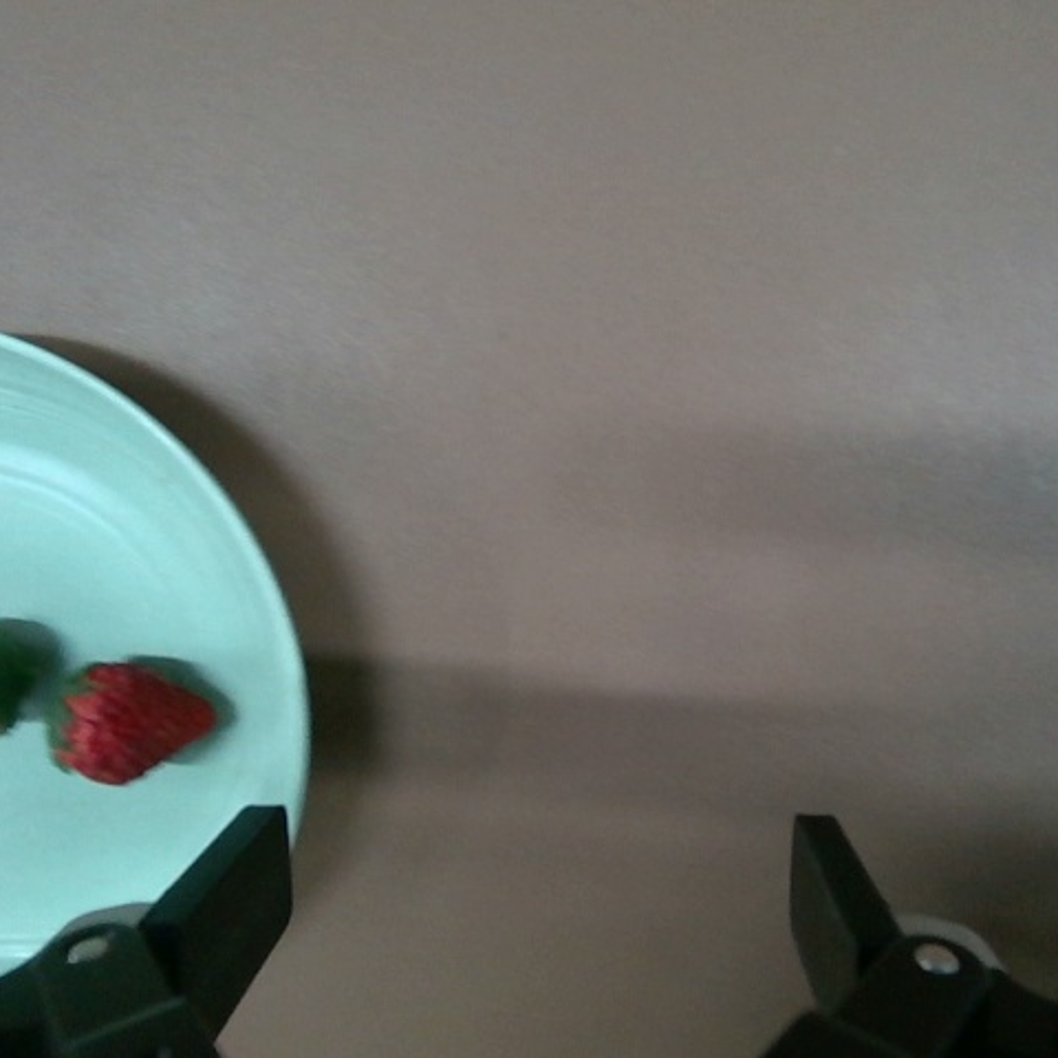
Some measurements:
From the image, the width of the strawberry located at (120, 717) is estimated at 1.2 in.
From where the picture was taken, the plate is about 9.1 in away.
